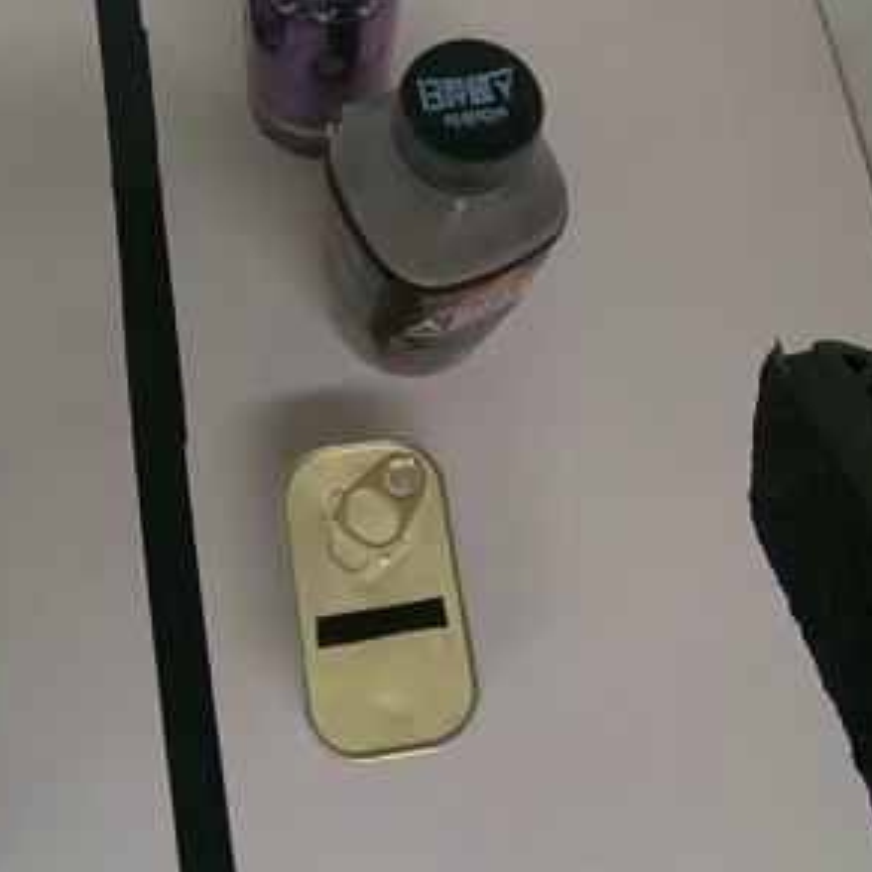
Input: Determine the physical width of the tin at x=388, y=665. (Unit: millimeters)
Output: 54 millimeters.
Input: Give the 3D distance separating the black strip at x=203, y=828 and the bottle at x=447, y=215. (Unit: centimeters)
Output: 22.8 centimeters.
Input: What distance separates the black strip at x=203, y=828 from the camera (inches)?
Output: 15.5 inches.
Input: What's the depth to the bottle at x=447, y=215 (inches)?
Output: 13.0 inches.
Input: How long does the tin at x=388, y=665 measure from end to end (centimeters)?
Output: 10.0 centimeters.
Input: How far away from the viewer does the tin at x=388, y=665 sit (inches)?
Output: 14.8 inches.
